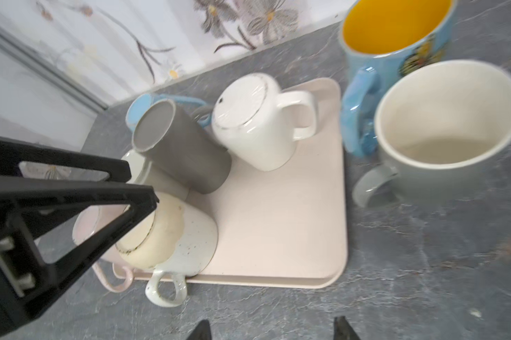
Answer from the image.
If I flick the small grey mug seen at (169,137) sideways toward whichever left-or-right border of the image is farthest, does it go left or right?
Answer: Right
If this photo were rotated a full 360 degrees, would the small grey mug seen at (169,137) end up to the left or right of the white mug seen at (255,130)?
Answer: Left
